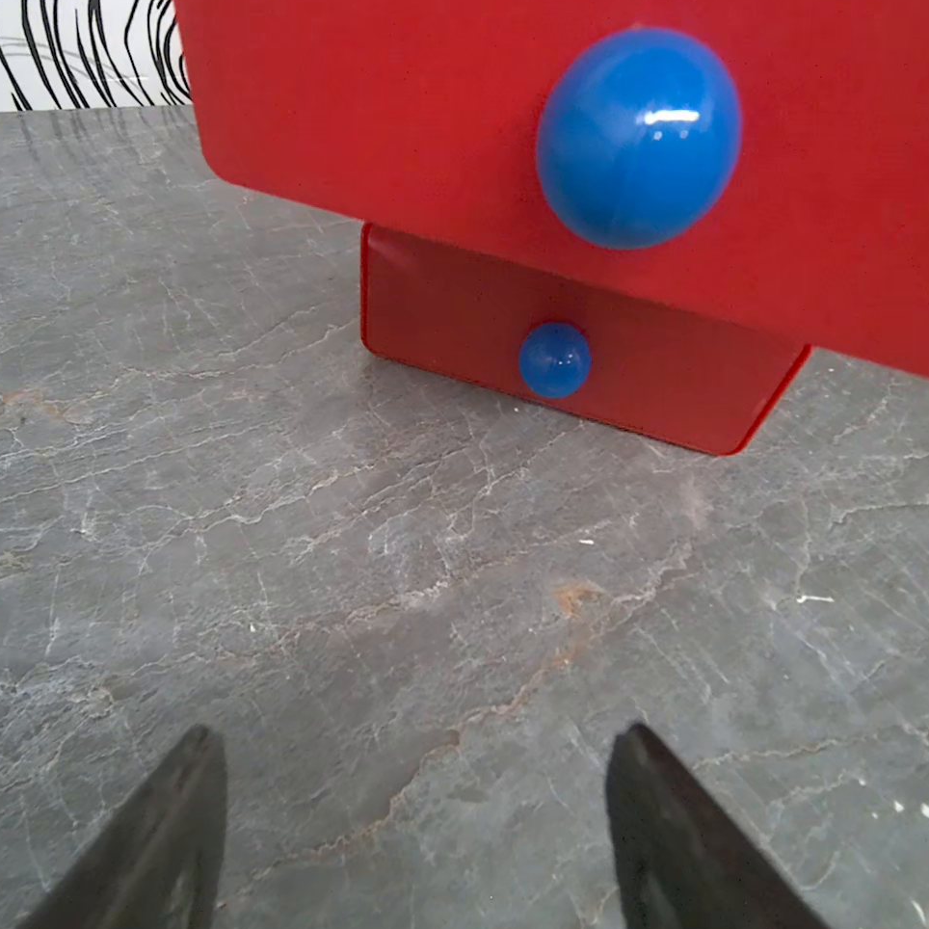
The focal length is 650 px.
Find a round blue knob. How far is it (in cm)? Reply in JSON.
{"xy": [641, 120], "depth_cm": 9.2}
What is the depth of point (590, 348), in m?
0.279
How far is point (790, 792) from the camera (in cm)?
21.3
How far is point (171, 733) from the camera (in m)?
0.210
